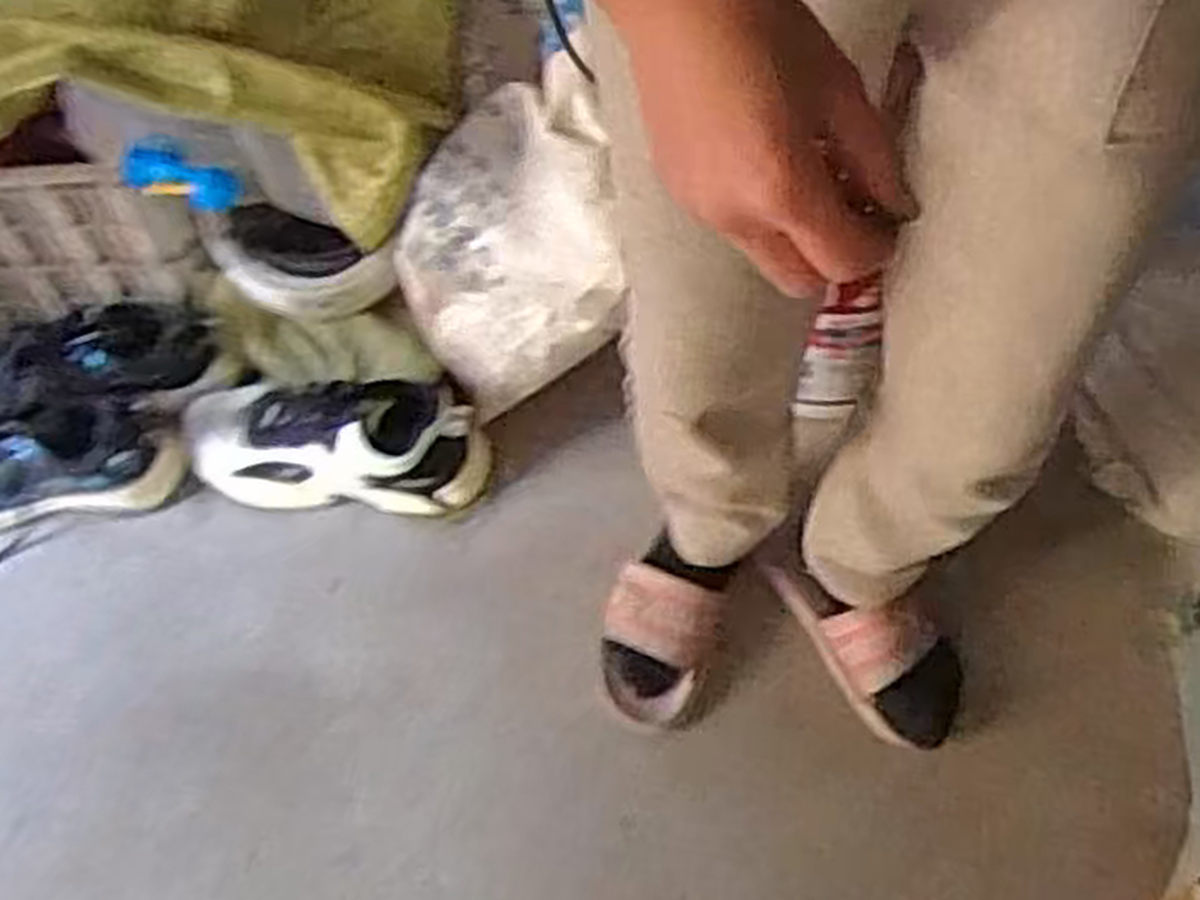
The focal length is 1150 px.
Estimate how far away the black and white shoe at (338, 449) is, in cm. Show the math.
Edges: (187, 449), (490, 449)
Real span parallel to the image plane ≈ 28.3 cm
Span in the image = 490 − 187 = 303 px
Depth = focal length × real span / span in the image = 1150 × 28.3 / 303 = 107.4 cm
